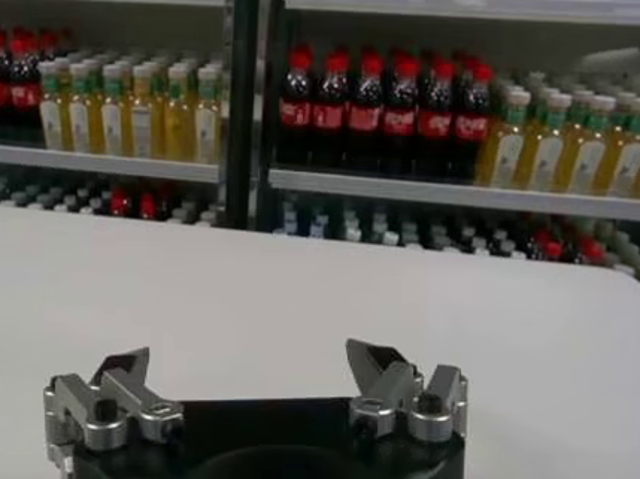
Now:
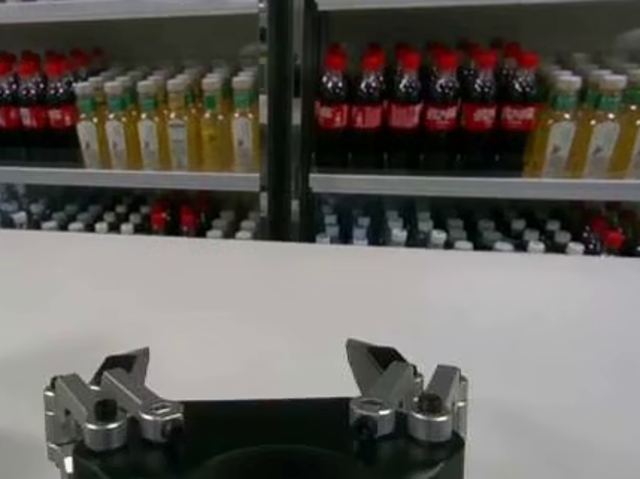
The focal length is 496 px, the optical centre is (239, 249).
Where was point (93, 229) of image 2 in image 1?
[54, 210]
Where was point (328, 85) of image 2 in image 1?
[292, 83]
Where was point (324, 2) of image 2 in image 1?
[292, 0]
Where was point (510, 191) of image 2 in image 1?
[463, 199]
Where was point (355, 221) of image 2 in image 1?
[314, 219]
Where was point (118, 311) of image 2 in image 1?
[54, 287]
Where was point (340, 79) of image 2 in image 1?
[304, 78]
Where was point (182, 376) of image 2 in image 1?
[108, 351]
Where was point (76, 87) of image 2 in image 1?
[42, 66]
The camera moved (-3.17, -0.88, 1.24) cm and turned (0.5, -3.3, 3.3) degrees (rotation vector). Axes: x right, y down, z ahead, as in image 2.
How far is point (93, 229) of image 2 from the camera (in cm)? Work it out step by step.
Same point in image 1: (54, 210)
Lens distortion: small
With the camera's turn undone = (54, 210) rotated by (-0.5, 3.3, -3.3) degrees = (84, 225)
Shift in x = 84 - 93 = -9 px, too small to triangulate
Depth ≈ 126.5 cm
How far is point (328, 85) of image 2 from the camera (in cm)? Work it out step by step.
Same point in image 1: (292, 83)
Lens distortion: small
With the camera's turn undone = (292, 83) rotated by (-0.5, 3.3, -3.3) degrees = (311, 83)
Shift in x = 311 - 328 = -17 px
Pixels from centre = 311 - 239 = 72 px
Depth = (focal length · move right - pixels from centre · move ahead) / shift = (496 · (-3.17) - 72 · 1.24) / (-17) = (-1572.32 - 89.28) / (-17) = -1661.6 / (-17) = 97.7 cm
